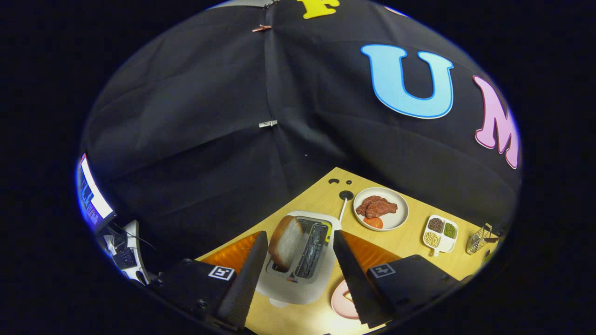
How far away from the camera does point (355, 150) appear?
63.6 cm

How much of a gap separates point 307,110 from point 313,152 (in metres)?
0.273

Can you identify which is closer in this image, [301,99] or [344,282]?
[344,282]

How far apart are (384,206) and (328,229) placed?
29.6 cm

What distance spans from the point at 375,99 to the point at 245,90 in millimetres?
582

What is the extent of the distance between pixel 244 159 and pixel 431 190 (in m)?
0.880

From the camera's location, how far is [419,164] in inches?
17.30

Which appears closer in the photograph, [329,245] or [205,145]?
[329,245]

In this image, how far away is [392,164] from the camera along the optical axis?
53.2cm

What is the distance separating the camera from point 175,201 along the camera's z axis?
533 millimetres

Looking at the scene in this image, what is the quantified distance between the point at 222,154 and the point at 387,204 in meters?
0.736

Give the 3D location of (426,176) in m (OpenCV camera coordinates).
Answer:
(0.467, 0.013, 0.434)

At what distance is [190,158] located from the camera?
0.540m

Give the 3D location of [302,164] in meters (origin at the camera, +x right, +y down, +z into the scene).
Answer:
(0.003, -0.062, 0.941)

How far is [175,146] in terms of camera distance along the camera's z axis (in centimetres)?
46.2

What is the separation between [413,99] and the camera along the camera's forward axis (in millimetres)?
333

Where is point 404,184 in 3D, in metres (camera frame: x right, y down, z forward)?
(0.419, 0.049, 0.526)

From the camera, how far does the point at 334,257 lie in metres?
0.211

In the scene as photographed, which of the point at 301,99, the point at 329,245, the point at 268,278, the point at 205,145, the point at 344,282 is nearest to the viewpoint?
the point at 268,278

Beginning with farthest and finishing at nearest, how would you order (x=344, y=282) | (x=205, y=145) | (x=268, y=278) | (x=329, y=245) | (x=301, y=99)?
1. (x=301, y=99)
2. (x=205, y=145)
3. (x=344, y=282)
4. (x=329, y=245)
5. (x=268, y=278)

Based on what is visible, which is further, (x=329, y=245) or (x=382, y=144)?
(x=382, y=144)

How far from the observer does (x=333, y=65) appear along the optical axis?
1.453ft

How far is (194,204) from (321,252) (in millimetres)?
689
